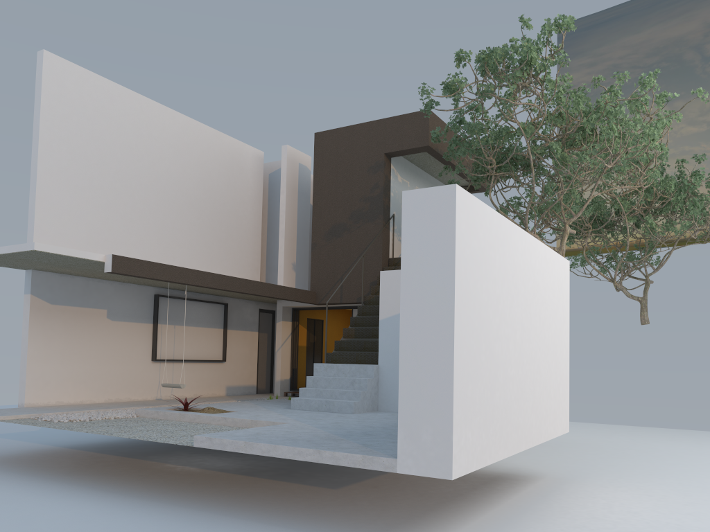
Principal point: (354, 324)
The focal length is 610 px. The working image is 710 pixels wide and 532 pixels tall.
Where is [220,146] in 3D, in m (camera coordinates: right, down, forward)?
(-2.96, -3.89, 13.43)

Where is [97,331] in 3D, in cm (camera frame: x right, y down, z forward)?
(-453, 13, 1076)

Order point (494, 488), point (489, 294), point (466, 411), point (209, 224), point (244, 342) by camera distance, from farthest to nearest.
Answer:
point (244, 342) > point (209, 224) > point (494, 488) > point (489, 294) > point (466, 411)

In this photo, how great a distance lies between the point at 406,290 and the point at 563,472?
5204 millimetres

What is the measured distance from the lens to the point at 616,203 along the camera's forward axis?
47.9 feet

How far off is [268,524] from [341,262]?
25.5 feet

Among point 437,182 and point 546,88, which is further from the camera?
point 437,182

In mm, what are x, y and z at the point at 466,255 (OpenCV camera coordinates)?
(927, -566, 5101)

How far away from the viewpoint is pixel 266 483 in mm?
7594

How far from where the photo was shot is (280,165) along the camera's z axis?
50.1 feet

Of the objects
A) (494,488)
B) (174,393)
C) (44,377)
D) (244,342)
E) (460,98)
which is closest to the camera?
(494,488)

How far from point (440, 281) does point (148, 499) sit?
13.4 feet

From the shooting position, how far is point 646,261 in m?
16.0

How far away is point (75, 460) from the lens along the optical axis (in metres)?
8.89

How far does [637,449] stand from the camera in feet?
37.4

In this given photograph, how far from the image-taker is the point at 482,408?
5411 millimetres

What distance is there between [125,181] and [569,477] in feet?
29.8

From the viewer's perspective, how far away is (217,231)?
13.3 meters

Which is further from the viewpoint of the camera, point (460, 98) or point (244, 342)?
point (244, 342)

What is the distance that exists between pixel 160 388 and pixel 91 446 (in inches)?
75.7

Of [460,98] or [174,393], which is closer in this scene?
[460,98]

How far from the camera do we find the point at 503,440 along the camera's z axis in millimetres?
5890

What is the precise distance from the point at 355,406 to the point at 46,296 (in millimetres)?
5367
